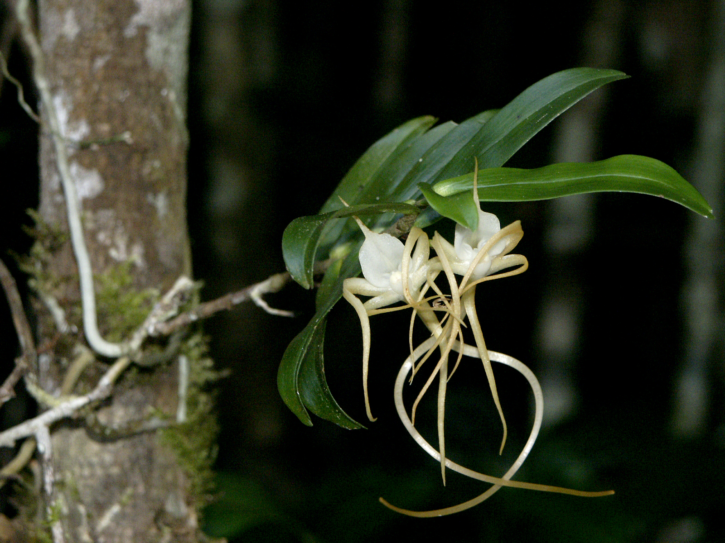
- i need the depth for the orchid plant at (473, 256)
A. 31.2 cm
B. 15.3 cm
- A.
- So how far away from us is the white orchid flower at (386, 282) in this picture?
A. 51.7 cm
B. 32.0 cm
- B.
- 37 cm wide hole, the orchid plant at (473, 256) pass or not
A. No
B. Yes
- B.
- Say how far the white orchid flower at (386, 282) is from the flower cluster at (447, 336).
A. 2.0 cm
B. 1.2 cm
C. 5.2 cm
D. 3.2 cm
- D.
